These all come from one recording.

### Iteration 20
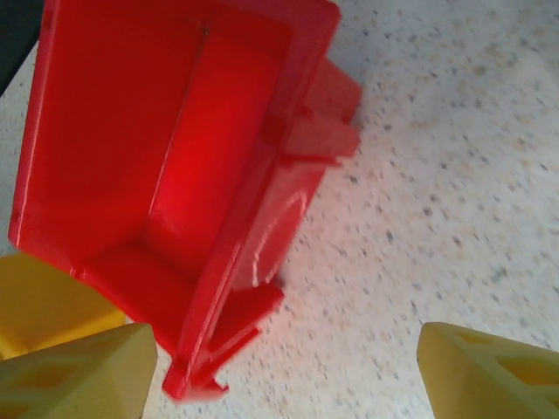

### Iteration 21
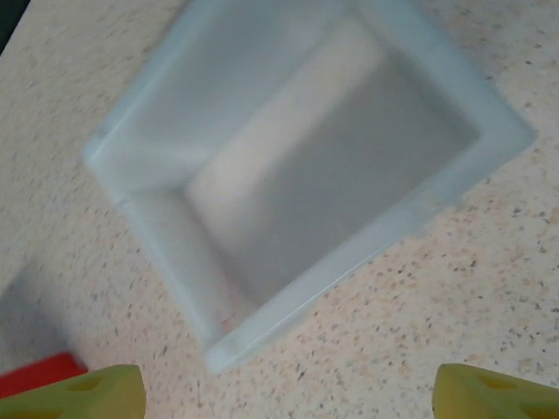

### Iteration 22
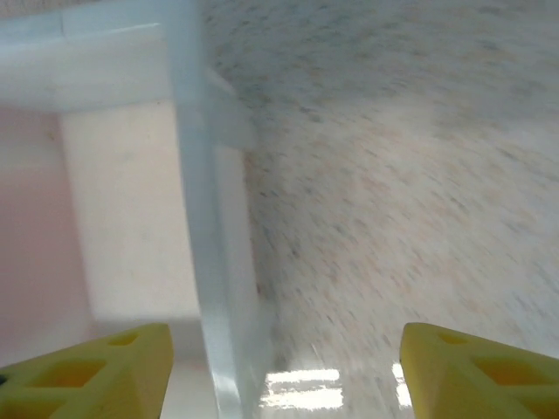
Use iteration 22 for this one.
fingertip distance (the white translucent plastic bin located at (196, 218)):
1.7in
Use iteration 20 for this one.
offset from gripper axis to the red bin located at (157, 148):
Left: 3.0in, up: 0.6in
